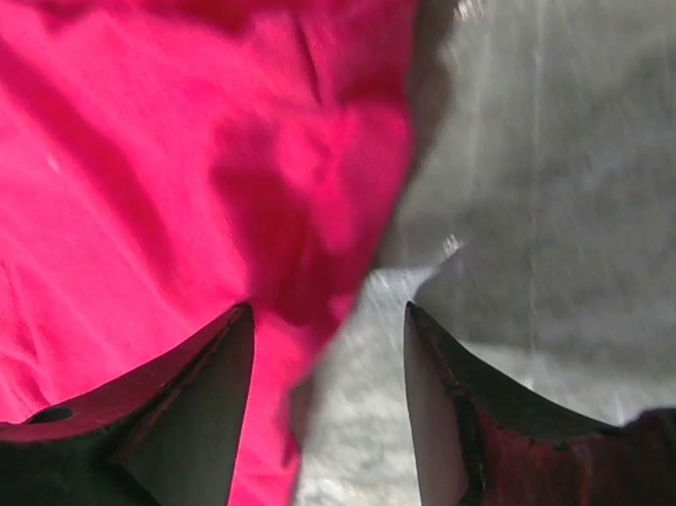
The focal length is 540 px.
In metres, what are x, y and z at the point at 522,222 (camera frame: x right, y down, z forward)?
(0.042, -0.007, 0.123)

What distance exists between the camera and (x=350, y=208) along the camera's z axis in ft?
0.436

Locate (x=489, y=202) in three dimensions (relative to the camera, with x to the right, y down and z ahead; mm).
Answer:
(35, -12, 125)

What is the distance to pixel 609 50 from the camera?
10.0 centimetres

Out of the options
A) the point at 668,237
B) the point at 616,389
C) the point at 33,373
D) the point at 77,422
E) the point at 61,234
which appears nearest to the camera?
the point at 77,422

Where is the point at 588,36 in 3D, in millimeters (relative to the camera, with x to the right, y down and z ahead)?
(47, -41, 100)

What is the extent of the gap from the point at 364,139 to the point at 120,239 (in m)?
0.078

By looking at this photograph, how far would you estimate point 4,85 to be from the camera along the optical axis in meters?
0.149

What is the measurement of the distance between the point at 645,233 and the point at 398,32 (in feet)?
0.218

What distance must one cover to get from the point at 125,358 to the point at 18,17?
11.6 cm

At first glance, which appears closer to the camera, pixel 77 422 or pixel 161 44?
pixel 77 422

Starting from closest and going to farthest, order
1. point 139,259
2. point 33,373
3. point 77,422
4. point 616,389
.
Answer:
point 77,422 → point 616,389 → point 139,259 → point 33,373

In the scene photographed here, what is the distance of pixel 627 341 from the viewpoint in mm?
126

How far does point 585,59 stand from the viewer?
10.2 centimetres

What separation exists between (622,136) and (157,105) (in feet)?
0.359

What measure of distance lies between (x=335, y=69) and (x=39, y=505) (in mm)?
92

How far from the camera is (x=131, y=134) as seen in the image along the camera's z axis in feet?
0.484

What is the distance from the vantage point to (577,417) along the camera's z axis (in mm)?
73

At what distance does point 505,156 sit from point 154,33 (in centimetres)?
8.7

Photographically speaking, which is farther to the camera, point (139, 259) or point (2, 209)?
point (2, 209)

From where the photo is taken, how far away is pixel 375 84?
0.116 metres

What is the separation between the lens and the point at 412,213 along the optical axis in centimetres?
13.5
